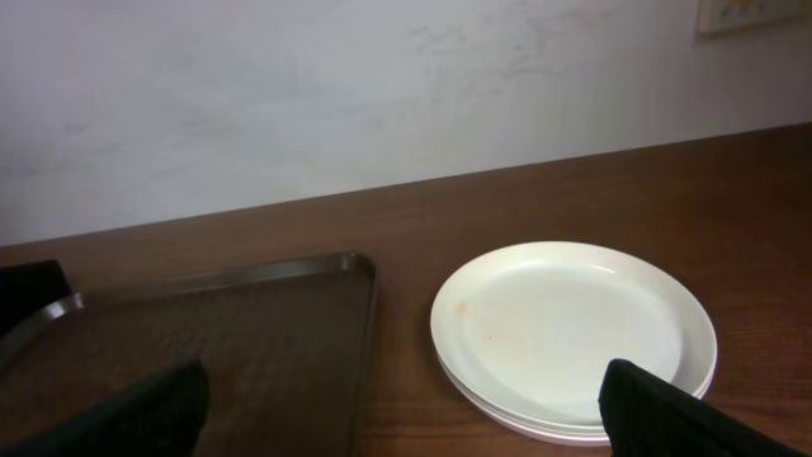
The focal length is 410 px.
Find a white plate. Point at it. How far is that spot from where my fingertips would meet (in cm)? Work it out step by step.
Where the fingertips would meet: at (401, 378), depth ≈ 9.5 cm
White plate: at (548, 309), depth ≈ 33.0 cm
Ahead = object depth − fingertip depth = 33.0 − 9.5 = 23.5 cm
Right of the fingertips ≈ 11.8 cm
Down from the fingertips ≈ 3.1 cm
Distance = √(ahead² + right² + down²) = √(23.5² + 11.8² + 3.1²) = 26.5 cm
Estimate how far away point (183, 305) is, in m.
0.450
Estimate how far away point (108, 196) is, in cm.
67.2
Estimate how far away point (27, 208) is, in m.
0.692
